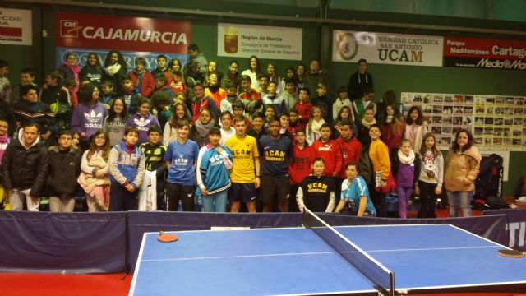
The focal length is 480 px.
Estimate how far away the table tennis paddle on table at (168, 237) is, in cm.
502.7
